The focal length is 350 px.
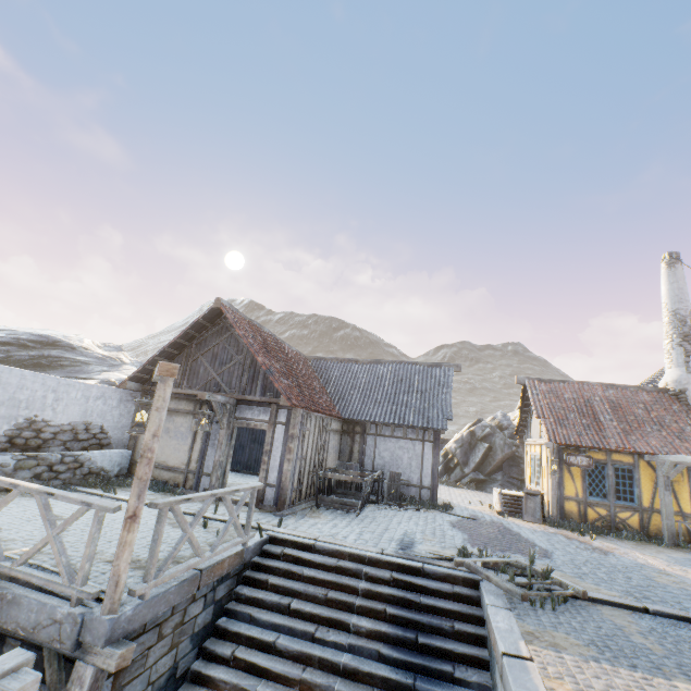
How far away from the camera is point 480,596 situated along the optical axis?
623cm

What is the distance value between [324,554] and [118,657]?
412cm

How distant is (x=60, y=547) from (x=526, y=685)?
5679 millimetres

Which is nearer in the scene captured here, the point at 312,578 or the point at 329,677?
the point at 329,677

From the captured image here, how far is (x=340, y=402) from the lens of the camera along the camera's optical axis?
1535cm

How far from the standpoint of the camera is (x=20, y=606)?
4200 mm

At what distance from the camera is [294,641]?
579cm

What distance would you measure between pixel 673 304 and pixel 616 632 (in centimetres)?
1587

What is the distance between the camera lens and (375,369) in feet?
55.5

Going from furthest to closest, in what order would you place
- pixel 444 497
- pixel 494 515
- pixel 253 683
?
pixel 444 497, pixel 494 515, pixel 253 683

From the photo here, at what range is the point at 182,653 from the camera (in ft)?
17.3

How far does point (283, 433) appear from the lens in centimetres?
1038

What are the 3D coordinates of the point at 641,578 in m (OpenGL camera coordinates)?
(6.64, -5.25, -7.80)

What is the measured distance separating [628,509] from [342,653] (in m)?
12.2

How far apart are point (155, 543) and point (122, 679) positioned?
1531 mm

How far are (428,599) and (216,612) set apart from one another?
3755mm

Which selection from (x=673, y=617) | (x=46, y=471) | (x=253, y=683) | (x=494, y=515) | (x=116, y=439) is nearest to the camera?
(x=253, y=683)

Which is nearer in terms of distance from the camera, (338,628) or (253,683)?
(253,683)

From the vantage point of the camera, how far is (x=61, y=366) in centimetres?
2120

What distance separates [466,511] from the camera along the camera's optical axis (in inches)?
526

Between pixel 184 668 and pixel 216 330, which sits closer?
pixel 184 668

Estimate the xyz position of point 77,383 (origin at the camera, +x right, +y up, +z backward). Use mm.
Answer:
(-8053, -1174, -10476)

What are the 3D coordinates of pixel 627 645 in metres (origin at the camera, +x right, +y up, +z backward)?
(3.91, -4.18, -4.83)
